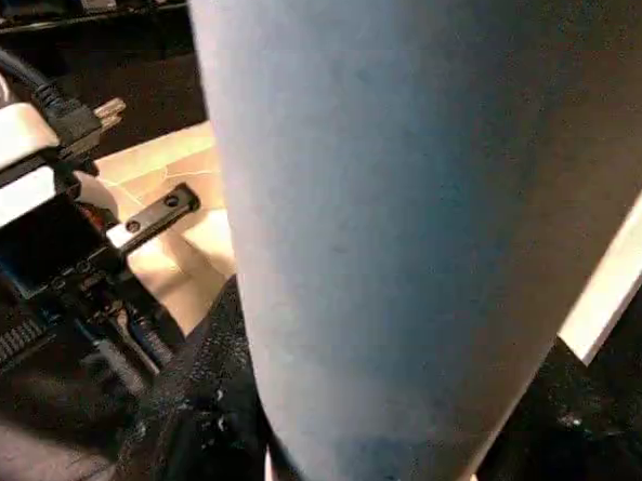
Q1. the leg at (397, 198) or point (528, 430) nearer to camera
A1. the leg at (397, 198)

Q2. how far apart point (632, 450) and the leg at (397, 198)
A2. 5.7cm

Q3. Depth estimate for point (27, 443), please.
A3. 19.9cm

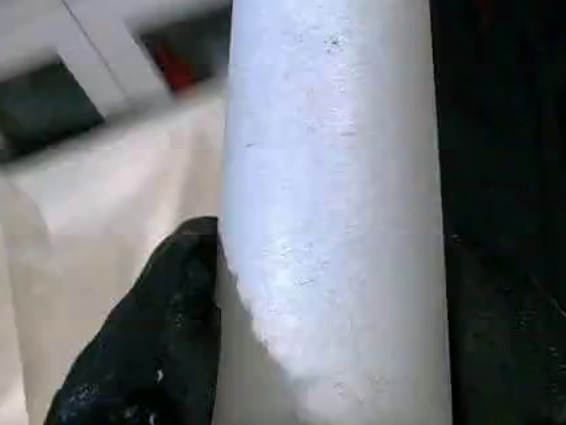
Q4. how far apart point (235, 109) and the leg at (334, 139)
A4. 2.2cm

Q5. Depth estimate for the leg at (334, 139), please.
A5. 8.4cm

